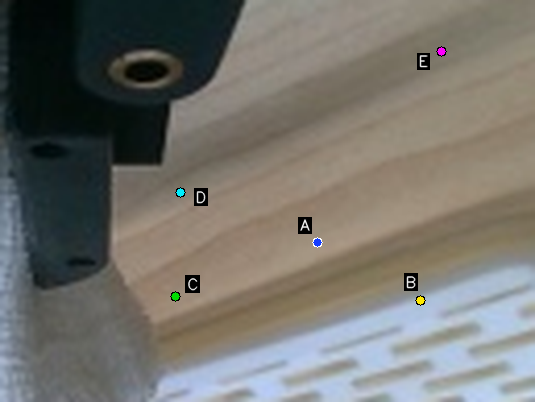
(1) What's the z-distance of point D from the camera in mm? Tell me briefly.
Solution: Depth: 217 mm.
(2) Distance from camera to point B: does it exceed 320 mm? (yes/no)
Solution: No
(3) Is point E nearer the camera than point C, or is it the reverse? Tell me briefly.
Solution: That would be point E.
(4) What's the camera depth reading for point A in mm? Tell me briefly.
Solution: Approximately 227 mm.
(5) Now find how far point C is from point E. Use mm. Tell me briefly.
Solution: My estimate is 97 mm.
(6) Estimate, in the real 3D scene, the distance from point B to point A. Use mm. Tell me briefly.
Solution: About 28 mm apart.
